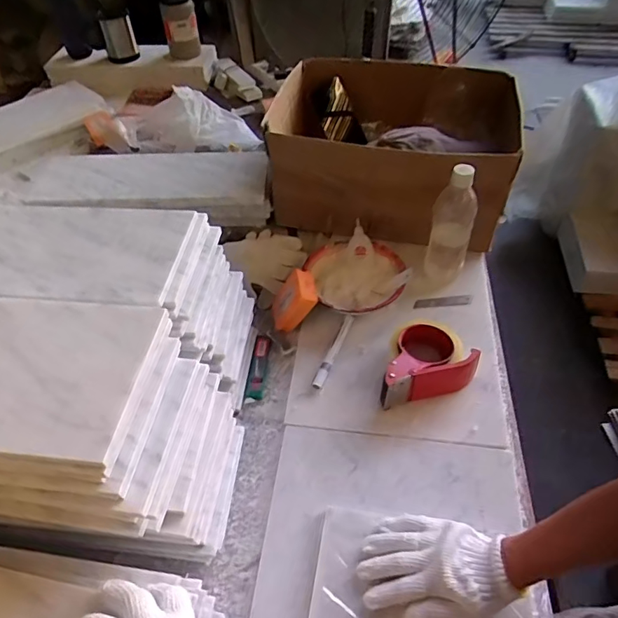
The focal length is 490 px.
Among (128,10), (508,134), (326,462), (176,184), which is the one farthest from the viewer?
(128,10)

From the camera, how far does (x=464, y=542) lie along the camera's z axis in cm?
54.5

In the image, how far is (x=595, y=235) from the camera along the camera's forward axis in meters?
1.663

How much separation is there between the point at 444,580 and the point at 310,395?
295mm

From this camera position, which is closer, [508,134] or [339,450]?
[339,450]

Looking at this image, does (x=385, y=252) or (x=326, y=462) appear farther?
(x=385, y=252)

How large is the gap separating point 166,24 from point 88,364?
1.294 m

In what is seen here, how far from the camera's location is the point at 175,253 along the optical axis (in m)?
0.570

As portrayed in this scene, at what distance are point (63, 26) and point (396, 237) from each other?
1.200 meters

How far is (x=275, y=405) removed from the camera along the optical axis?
2.376ft

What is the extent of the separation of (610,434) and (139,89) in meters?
1.401

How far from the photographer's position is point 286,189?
90.6 cm

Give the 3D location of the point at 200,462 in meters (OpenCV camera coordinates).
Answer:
(-0.111, 0.158, 0.505)

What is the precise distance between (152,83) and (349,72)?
2.153 feet

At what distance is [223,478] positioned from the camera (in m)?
0.586

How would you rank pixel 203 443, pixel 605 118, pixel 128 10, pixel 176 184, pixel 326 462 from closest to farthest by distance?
pixel 203 443
pixel 326 462
pixel 176 184
pixel 128 10
pixel 605 118

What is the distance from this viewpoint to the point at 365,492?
61.5 centimetres

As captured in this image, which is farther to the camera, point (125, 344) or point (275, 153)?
point (275, 153)

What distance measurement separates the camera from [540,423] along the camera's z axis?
1.437 m

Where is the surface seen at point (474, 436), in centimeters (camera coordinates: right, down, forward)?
(22.3, 17.2, 66.5)

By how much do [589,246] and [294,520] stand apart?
1.477 metres

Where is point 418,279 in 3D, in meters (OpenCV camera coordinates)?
(0.189, -0.050, 0.851)

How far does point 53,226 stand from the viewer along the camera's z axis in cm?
61.4
